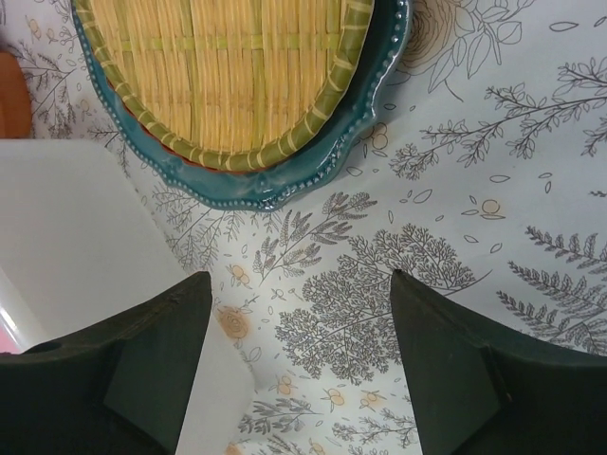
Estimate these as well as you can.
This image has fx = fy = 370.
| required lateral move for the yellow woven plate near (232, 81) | left |
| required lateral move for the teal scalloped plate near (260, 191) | left |
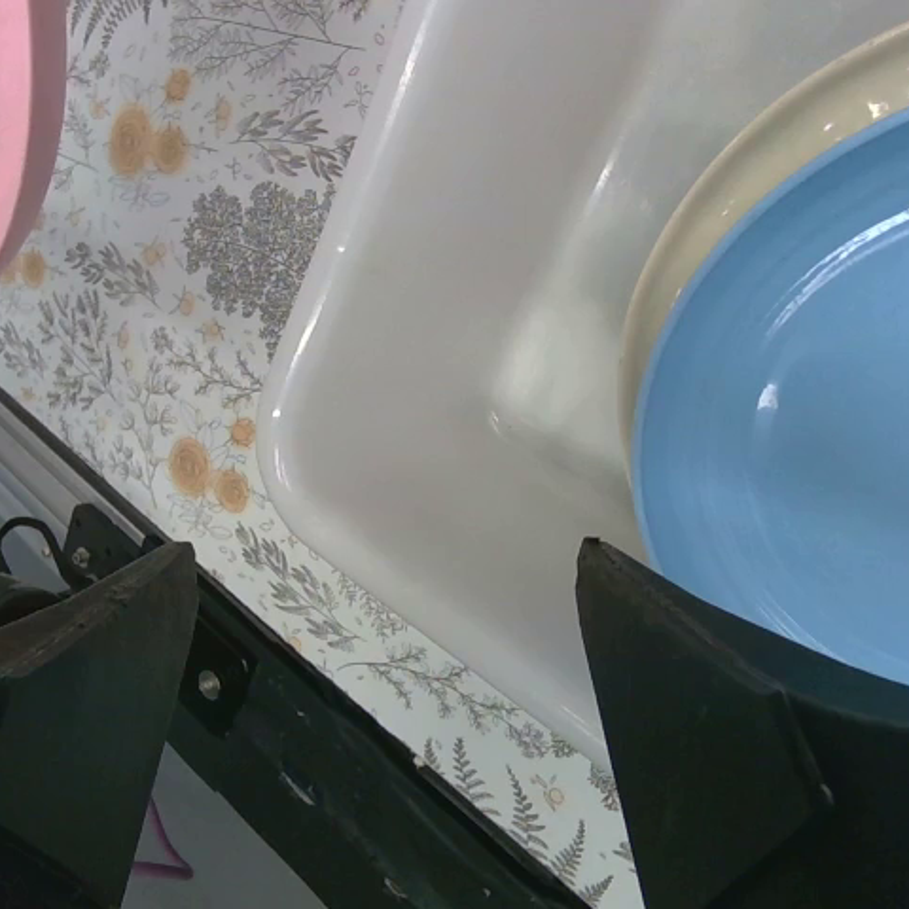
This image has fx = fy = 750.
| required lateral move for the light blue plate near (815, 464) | right |
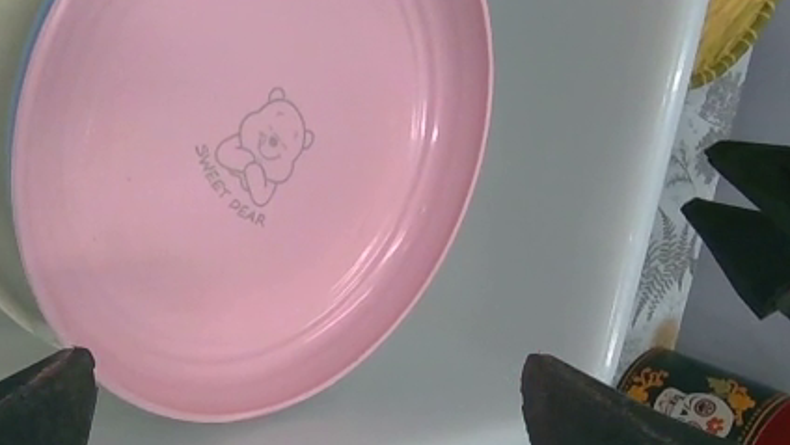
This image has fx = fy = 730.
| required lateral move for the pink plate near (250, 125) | left |
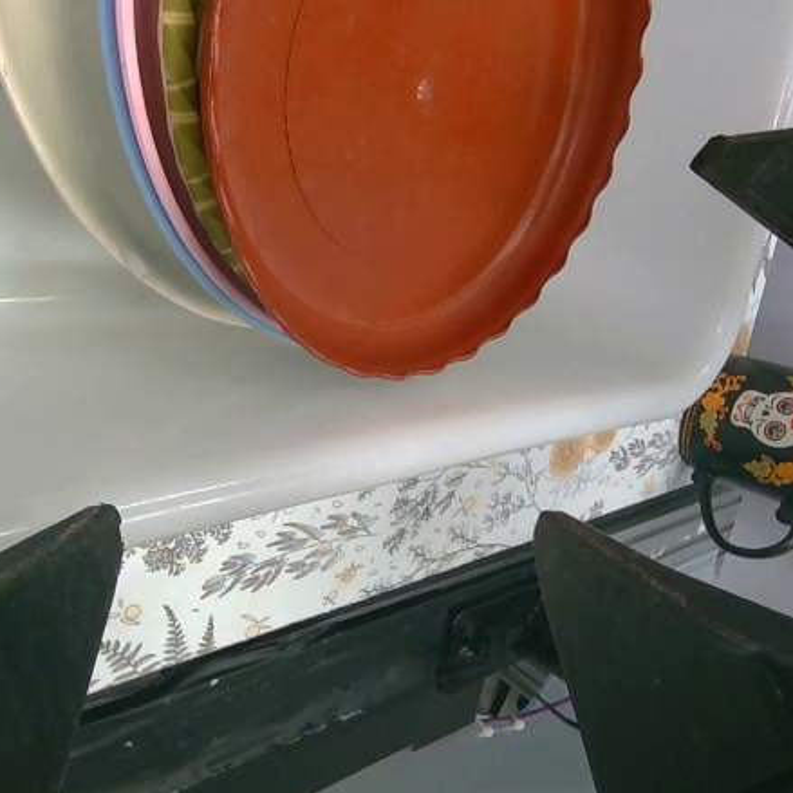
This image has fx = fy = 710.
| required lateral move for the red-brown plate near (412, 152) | right |
